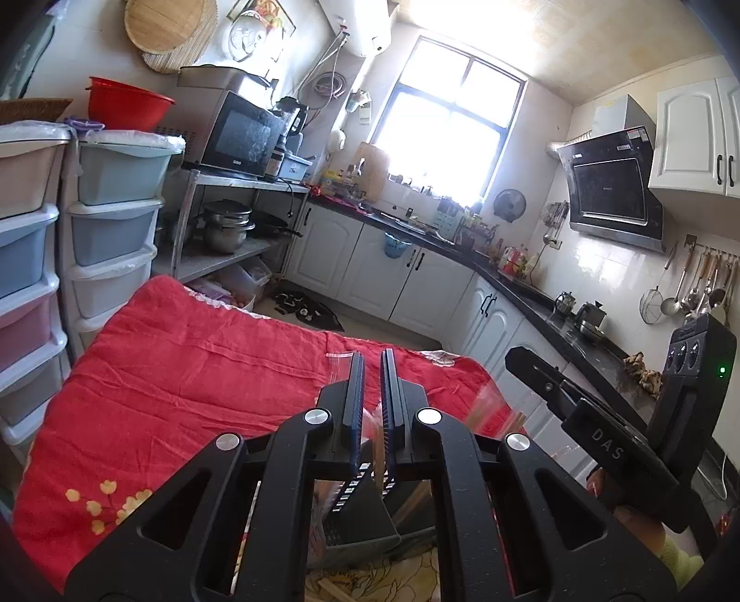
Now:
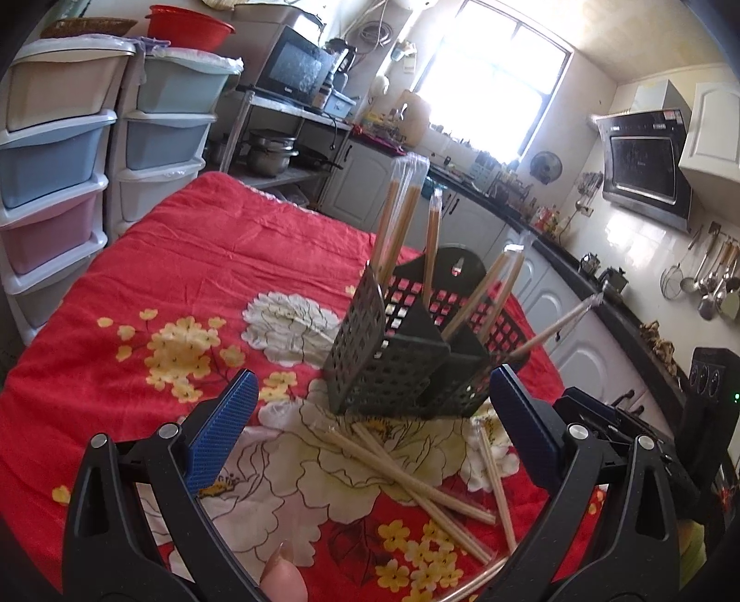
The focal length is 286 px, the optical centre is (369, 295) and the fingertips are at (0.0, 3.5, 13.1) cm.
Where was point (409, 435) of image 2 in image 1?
[375, 583]
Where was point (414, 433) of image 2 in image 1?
[380, 580]
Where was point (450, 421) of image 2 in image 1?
[418, 558]
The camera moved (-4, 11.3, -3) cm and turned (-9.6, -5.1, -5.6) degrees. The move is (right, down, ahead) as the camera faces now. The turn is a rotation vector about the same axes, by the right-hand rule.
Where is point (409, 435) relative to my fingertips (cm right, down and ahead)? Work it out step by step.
In image 1: (375, 583)
Lens distortion: too large to triangulate
Depth by eye: about 23.9 cm
Right of the camera: about 3.7 cm
Down from the camera: about 12.9 cm
Offset = (right, down, depth) - fingertips = (3.7, 12.9, 23.9) - (0.0, 3.5, 13.1) = (3.7, 9.4, 10.8) cm
Would the fingertips close on that exact spot? no
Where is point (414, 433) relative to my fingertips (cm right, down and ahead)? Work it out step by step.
In image 1: (380, 580)
Lens distortion: too large to triangulate
Depth by eye: about 24.1 cm
Right of the camera: about 4.2 cm
Down from the camera: about 12.8 cm
Offset = (right, down, depth) - fingertips = (4.2, 12.8, 24.1) - (0.0, 3.5, 13.1) = (4.2, 9.3, 11.0) cm
Would the fingertips close on that exact spot? no
